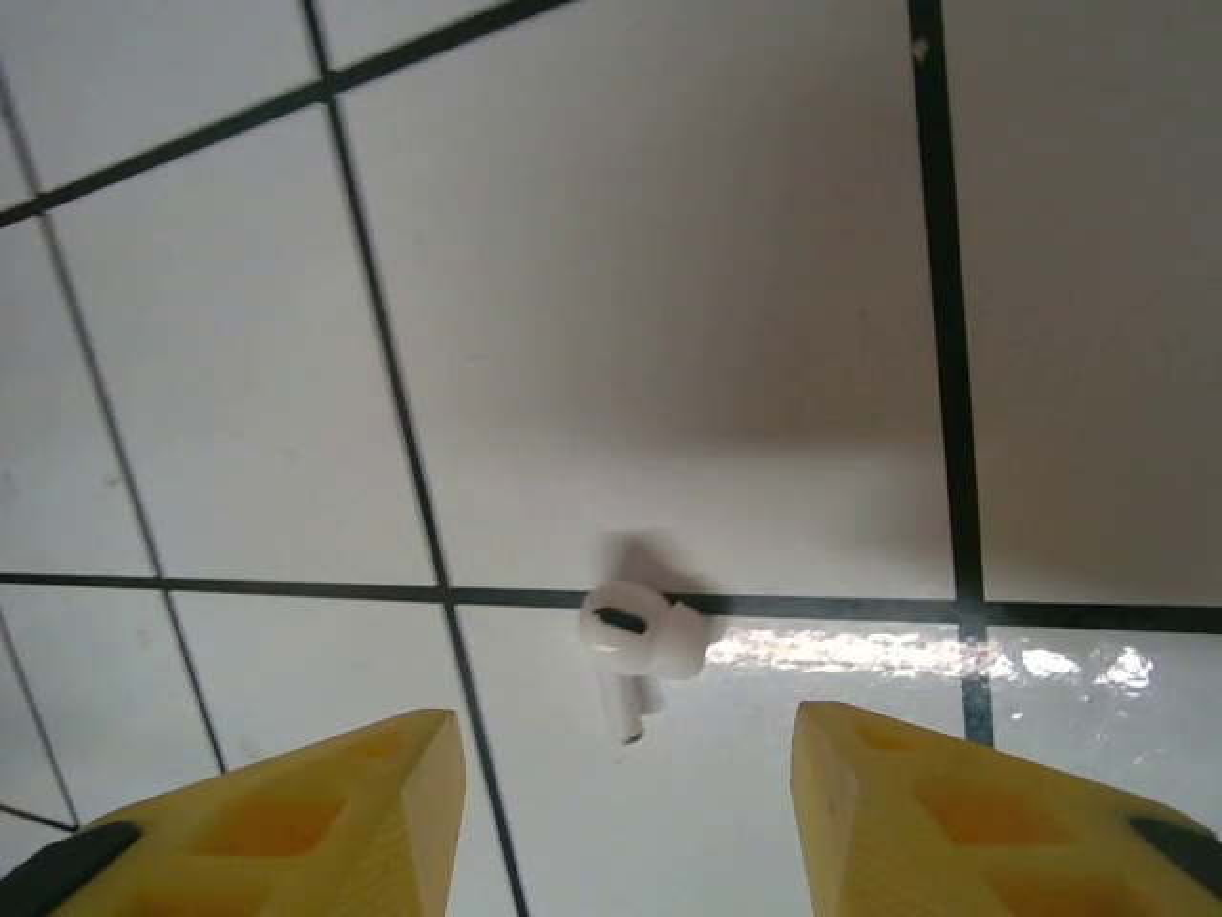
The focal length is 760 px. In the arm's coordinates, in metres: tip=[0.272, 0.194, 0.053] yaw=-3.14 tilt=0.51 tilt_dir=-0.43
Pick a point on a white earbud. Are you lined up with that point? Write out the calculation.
White earbud: pixel (638, 635)
Going straight down, the gripper lands at: (735, 610)
Offset right in the image ≈ -0.015 m
Offset up in the image ≈ -0.005 m
Image right, in the arm's axes = (cos(yaw), sin(yaw)) = (cos(-3.14), sin(-3.14)) = (-1.000, -0.002)
Image up, in the arm's axes = (-sin(yaw), cos(yaw)) = (0.002, -1.000)
Move = offset right × image right + offset up × image up = -0.015 × (-1.000, -0.002) + (-0.005) × (0.002, -1.000) = (0.015, 0.005) m
Target = tip + move = (0.272, 0.194) + (0.015, 0.005) = (0.287, 0.199) m
Distance to move = √(0.015² + 0.005²) = 0.016 m
Lined up (within 0.02 m)? 0.016 < 0.02, so yes
